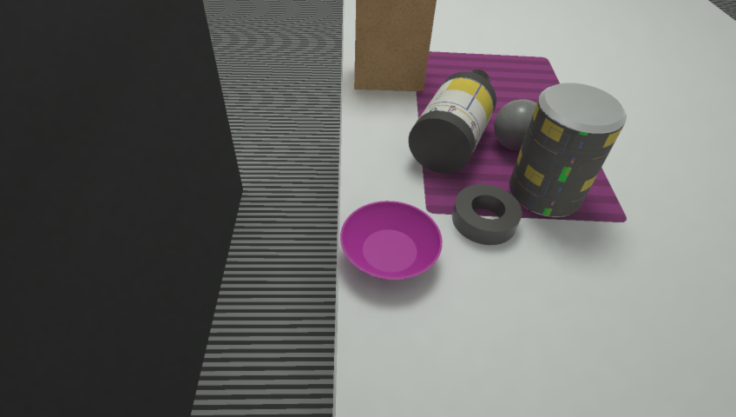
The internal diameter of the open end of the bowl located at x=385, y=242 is 8 centimeters.
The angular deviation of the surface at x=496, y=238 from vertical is 0°.
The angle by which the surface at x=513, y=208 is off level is 0°.
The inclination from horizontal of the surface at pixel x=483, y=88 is 33°.
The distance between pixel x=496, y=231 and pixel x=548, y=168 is 7 centimeters.
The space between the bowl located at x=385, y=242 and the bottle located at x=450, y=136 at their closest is 8 centimeters.
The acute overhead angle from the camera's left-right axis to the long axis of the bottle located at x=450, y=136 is 65°.
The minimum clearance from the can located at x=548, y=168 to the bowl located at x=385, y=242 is 10 centimeters.
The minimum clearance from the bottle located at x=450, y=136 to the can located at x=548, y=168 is 4 centimeters.
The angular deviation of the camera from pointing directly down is 44°.
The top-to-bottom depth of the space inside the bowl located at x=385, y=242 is 2 centimeters.
